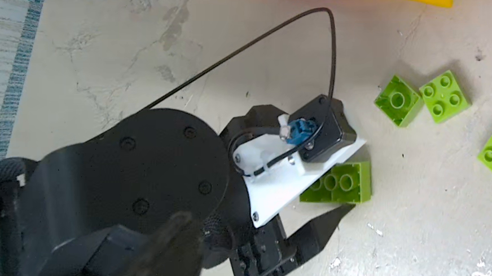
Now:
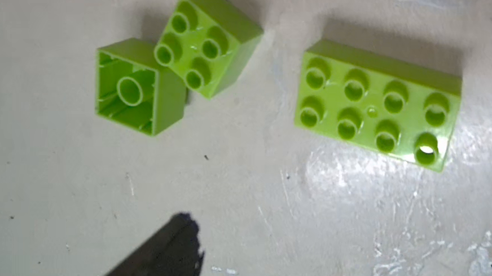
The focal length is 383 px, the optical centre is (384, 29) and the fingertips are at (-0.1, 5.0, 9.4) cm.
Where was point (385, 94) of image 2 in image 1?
out of view
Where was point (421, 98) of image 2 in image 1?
out of view
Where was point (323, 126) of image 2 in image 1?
out of view
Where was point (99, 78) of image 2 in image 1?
[386, 86]
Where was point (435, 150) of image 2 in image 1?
out of view
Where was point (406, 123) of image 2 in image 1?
out of view
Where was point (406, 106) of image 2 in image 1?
out of view
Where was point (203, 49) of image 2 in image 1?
[449, 98]
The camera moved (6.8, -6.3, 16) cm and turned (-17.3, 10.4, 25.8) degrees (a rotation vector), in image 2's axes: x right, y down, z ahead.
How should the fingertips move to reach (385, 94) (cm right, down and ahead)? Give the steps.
Same point in image 1: out of view, so can't triangulate
Depth ≈ 14.4 cm
Right of the camera = (x − centre x) × depth ÷ focal length = (385 − 384) × 14.4 ÷ 383 = 0.0 cm
Down from the camera = (y − centre y) × depth ÷ focal length = (94 − 29) × 14.4 ÷ 383 = 2.4 cm
From the fingertips = (right, down, depth) − fingertips = (0.0, 2.4, 14.4) − (-0.1, 5.0, 9.4) = (0.1, -2.6, 5.0) cm
Between the fingers? no
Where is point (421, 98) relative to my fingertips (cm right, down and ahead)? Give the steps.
Same point in image 1: out of view, so can't triangulate
Depth ≈ 14.5 cm
Right of the camera = (x − centre x) × depth ÷ focal length = (421 − 384) × 14.5 ÷ 383 = 1.4 cm
Down from the camera = (y − centre y) × depth ÷ focal length = (98 − 29) × 14.5 ÷ 383 = 2.6 cm
From the fingertips = (right, down, depth) − fingertips = (1.4, 2.6, 14.5) − (-0.1, 5.0, 9.4) = (1.5, -2.4, 5.1) cm
Between the fingers? no
